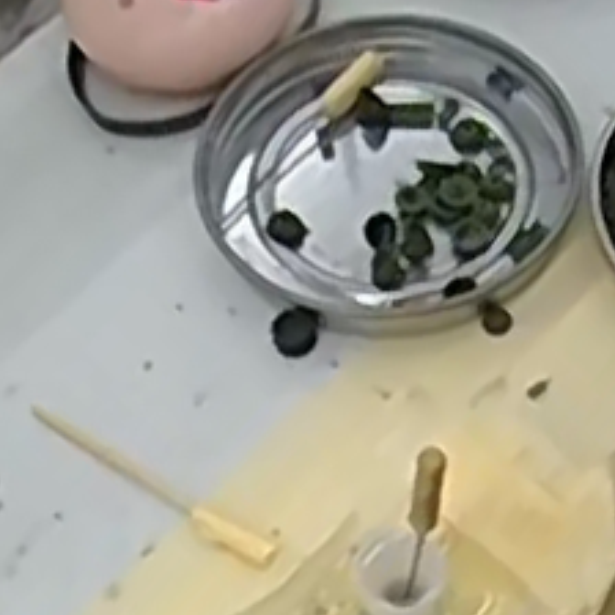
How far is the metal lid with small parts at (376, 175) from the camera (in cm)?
33.4
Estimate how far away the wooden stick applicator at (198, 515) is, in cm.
30.3
